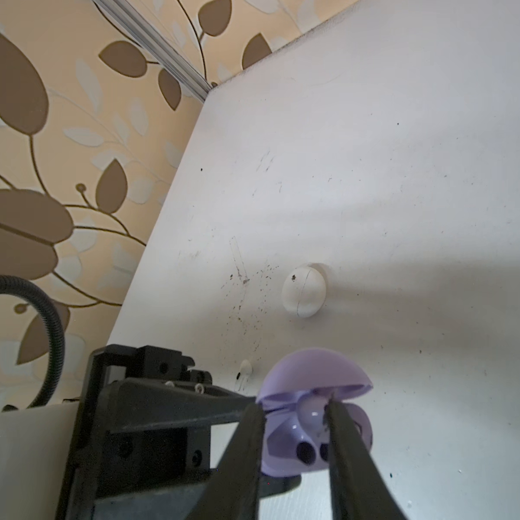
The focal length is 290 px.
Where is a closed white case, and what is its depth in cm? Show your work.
Position in the image: (303, 290)
Edge pixels: (283, 283), (325, 299)
Apparent size = √((325 - 283)² + (299 - 283)²) = 45 px
Physical size ≈ 4.6 cm
Distance from the camera = focal length × physical size / apparent size = 290 × 4.6 / 45 = 29.6 cm
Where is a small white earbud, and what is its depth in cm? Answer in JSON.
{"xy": [245, 366], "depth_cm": 31.4}
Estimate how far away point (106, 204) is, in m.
0.620
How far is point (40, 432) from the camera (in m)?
0.120
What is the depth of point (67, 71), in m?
0.565
